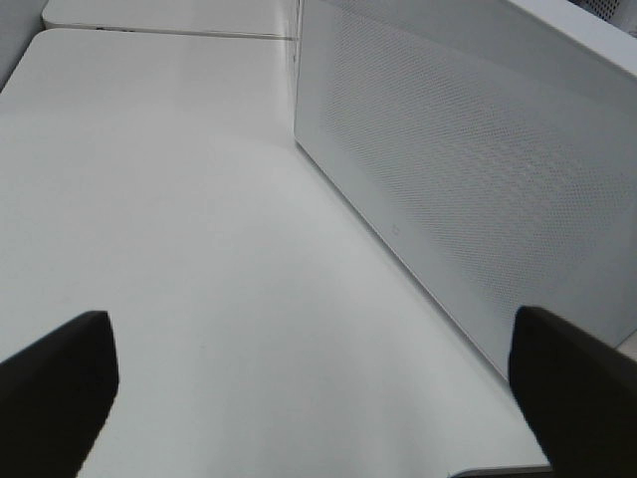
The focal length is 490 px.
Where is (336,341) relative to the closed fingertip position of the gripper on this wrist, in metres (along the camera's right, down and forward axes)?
(0.016, 0.066, 0.269)

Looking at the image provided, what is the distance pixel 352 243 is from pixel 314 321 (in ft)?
0.290

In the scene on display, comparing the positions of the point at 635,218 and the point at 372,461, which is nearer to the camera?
the point at 635,218

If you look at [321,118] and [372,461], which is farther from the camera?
[321,118]

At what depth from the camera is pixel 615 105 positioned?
232mm

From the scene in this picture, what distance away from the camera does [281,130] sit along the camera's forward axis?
21.75 inches

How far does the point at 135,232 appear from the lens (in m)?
0.448

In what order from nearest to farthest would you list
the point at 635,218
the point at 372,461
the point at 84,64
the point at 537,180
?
the point at 635,218 < the point at 537,180 < the point at 372,461 < the point at 84,64

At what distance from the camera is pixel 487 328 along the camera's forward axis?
37.7cm

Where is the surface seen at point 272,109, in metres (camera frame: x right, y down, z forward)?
(-0.052, -0.127, 0.576)

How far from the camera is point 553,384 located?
0.103 meters

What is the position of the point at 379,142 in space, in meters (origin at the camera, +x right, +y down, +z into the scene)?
(0.052, -0.061, 0.404)

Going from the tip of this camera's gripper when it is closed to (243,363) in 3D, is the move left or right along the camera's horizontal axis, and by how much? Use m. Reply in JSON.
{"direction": "left", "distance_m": 0.055}

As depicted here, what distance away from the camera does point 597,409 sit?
0.090 meters

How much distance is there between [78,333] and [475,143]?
27.1 centimetres

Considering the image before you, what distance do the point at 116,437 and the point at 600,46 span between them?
0.368 meters

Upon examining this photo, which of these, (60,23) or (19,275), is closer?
(19,275)

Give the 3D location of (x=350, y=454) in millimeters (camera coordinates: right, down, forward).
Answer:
(23, 161, 336)

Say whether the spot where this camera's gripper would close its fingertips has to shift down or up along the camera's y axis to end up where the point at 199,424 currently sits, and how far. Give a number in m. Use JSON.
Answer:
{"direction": "down", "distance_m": 0.112}

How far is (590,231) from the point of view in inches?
10.52

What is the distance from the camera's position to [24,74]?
1.945 feet

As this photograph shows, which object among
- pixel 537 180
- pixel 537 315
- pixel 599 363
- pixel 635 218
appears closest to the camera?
pixel 599 363

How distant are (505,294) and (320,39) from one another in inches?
10.01

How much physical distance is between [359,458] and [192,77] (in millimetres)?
470

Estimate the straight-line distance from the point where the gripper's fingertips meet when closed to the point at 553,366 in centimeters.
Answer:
5.2

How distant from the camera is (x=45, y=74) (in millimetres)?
595

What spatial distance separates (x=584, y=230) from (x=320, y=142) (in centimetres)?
27.4
